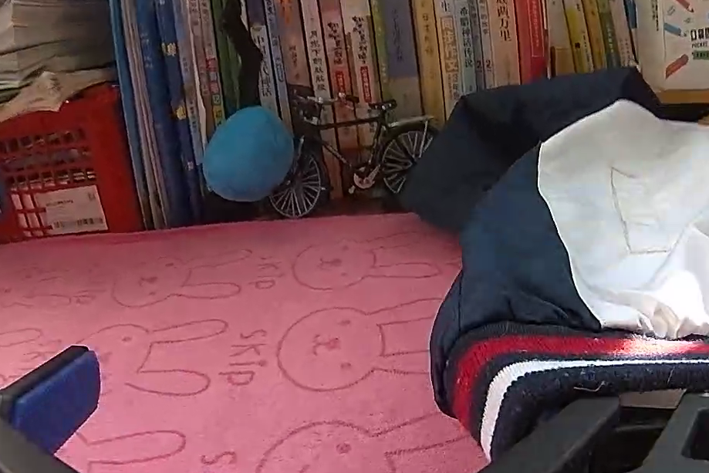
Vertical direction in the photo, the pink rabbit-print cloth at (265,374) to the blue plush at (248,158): up.
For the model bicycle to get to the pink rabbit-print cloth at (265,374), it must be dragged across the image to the left.
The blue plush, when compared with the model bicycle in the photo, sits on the left.
